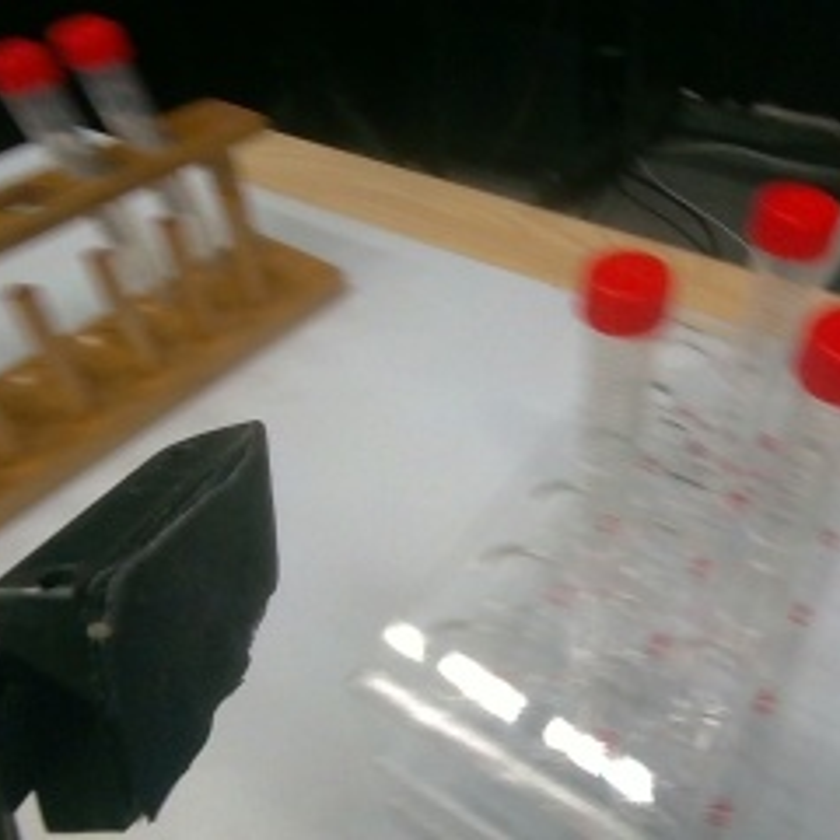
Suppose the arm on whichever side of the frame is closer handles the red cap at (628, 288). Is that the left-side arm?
No
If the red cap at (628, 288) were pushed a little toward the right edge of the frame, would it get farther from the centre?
Yes
